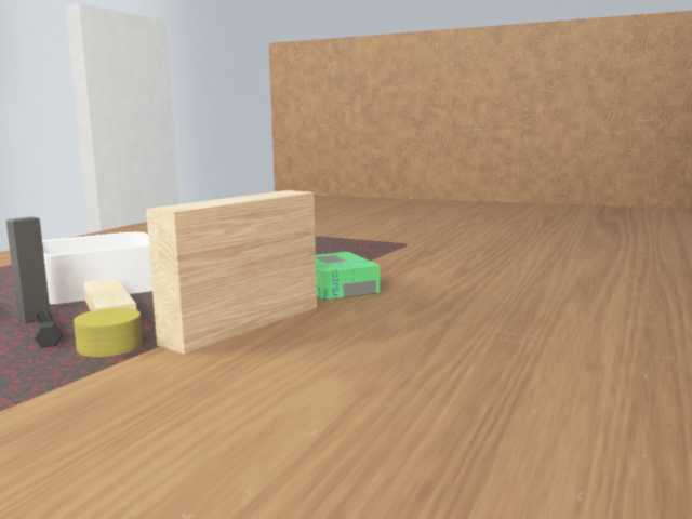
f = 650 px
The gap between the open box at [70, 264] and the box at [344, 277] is 12.5 centimeters.
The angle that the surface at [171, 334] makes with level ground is 90°.
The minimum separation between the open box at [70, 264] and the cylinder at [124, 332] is 11.5 centimeters.
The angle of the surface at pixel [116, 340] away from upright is 0°.
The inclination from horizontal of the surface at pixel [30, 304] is 90°.
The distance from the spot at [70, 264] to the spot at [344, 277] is 23.3 centimeters.
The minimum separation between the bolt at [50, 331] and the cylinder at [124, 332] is 1.3 centimeters.
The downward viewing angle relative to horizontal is 12°.
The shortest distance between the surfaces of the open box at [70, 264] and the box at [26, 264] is 3.3 centimeters.
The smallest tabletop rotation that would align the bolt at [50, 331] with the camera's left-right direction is 63°.
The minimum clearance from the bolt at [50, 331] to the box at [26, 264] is 1.4 centimeters.
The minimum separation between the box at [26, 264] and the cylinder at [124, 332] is 7.8 centimeters.
